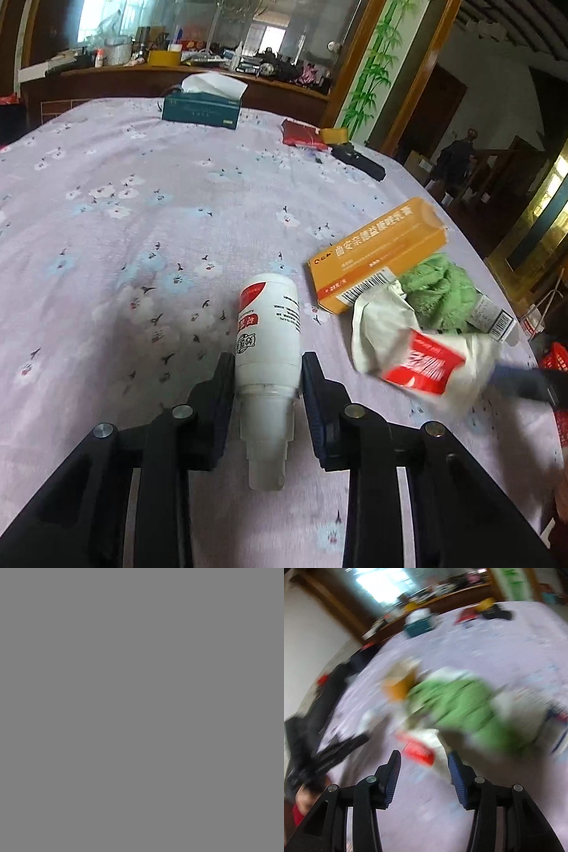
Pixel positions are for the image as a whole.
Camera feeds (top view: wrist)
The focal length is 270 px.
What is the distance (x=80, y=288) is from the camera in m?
0.148

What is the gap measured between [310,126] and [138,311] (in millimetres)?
604

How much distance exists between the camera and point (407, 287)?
0.197m

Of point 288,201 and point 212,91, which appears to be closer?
point 288,201

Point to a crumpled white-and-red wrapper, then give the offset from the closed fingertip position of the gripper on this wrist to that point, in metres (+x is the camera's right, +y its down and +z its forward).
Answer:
[415, 349], offset (0.096, 0.006, 0.032)

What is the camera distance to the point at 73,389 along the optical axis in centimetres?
10.7

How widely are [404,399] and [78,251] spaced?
0.906 feet

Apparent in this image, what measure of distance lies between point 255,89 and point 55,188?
2.279 ft

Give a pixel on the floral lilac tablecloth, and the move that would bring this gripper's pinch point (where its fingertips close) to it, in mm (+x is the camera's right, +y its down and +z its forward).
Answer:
[104,245], offset (-135, -70, 50)

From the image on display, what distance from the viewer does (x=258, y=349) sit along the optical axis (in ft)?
0.350

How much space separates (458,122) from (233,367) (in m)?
5.523

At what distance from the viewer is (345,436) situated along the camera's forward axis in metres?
0.071

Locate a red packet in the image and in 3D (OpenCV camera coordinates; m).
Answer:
(301, 133), at (0.040, -0.308, 0.491)

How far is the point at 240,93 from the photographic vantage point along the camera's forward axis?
407mm

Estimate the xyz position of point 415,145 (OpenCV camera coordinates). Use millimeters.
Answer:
(2364, -2450, 3924)

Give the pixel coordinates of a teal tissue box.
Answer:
(200,111)

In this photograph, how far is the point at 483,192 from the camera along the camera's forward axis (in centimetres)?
245.8

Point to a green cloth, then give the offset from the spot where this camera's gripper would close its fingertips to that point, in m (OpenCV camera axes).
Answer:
(441, 293), offset (0.135, -0.031, 0.061)

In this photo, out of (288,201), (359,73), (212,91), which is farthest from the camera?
(359,73)

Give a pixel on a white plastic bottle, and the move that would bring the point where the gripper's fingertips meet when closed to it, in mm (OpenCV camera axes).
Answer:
(268, 336), offset (1, -16, -19)

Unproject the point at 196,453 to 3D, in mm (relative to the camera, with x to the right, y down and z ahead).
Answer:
(-25, 49, 63)

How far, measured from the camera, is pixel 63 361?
11.4 centimetres
